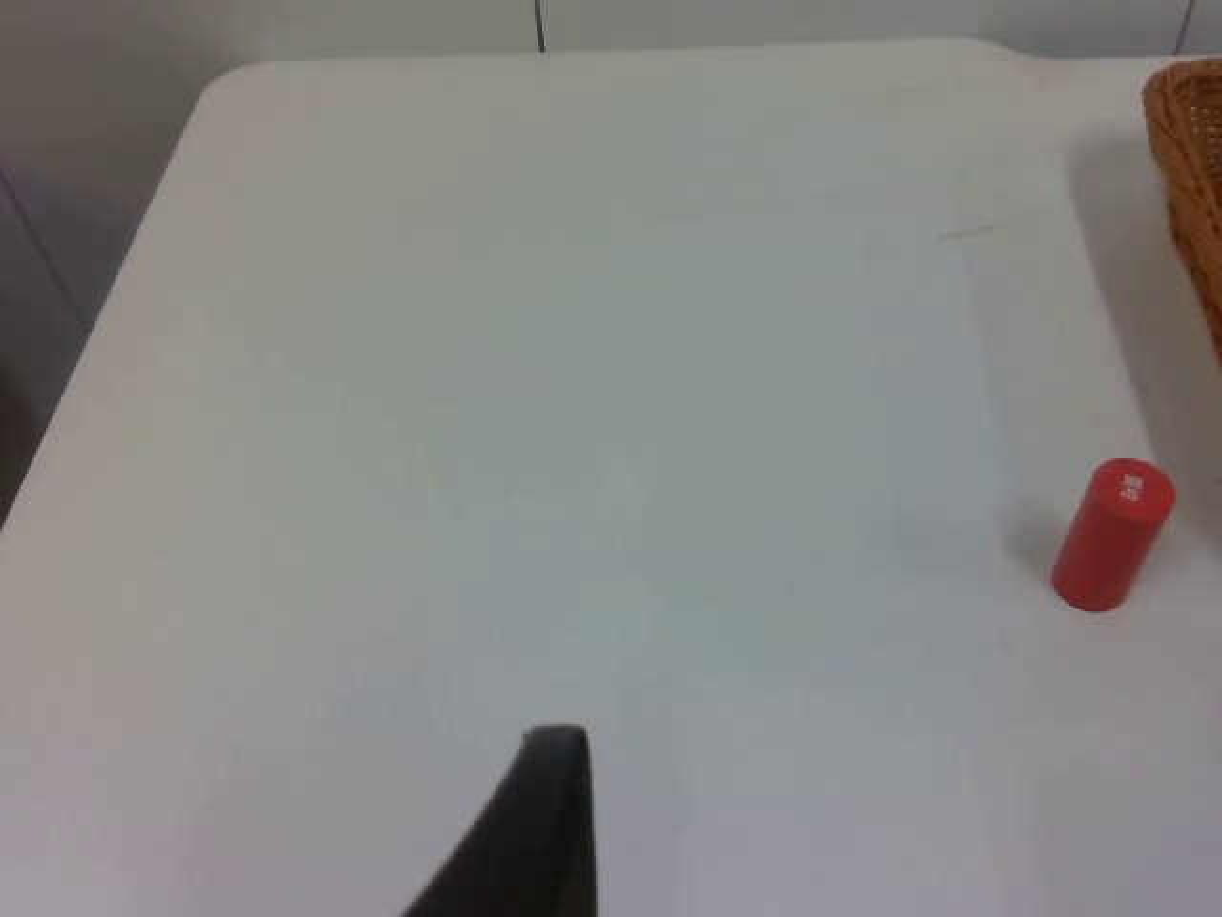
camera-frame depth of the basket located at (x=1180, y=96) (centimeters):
60
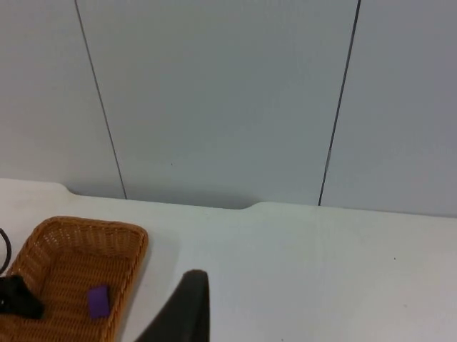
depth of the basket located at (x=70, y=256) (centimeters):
76
